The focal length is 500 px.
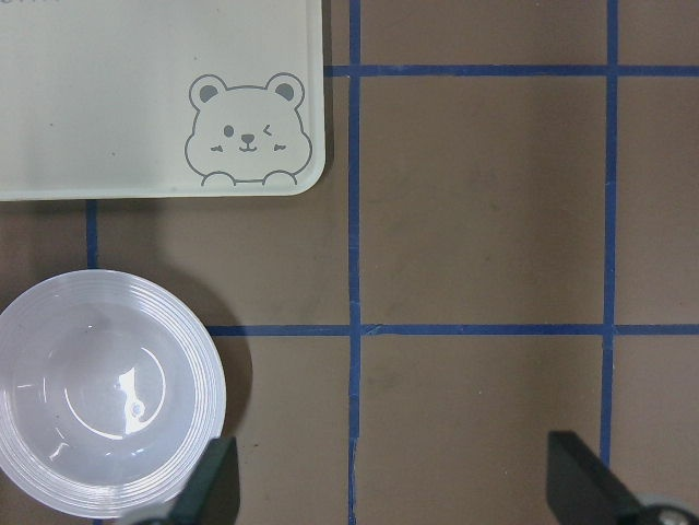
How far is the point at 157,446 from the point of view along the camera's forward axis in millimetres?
469

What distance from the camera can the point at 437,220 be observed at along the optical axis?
47.2cm

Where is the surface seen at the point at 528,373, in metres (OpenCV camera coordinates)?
(0.163, 0.108, 0.478)

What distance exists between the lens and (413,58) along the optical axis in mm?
464

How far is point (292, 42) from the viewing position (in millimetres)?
461

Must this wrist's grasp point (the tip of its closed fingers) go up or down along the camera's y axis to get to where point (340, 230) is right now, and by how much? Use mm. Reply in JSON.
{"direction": "up", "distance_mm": 87}

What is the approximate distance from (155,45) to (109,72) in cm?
4.9

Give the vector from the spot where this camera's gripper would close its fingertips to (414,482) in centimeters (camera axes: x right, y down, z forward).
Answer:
(4.5, 15.4, 32.3)

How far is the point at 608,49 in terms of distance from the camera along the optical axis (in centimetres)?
46.4

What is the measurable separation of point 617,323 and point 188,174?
0.426 meters

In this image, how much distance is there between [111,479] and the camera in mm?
462

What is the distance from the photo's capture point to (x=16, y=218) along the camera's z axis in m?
0.471

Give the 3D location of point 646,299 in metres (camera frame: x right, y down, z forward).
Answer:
(0.274, 0.038, 0.475)

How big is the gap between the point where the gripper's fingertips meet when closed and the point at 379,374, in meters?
0.323

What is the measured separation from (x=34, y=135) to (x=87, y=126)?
0.051 m

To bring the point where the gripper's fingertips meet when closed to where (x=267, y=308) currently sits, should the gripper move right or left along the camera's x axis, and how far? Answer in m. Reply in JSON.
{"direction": "left", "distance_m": 0.095}

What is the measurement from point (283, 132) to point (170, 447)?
0.308 metres

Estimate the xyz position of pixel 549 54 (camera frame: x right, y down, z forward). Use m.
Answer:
(0.179, -0.189, 0.464)

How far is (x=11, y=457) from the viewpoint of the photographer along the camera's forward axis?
45.0 cm

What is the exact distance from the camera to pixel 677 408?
0.480 meters

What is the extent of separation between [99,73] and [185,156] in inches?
4.27

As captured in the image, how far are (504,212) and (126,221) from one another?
35.3 cm
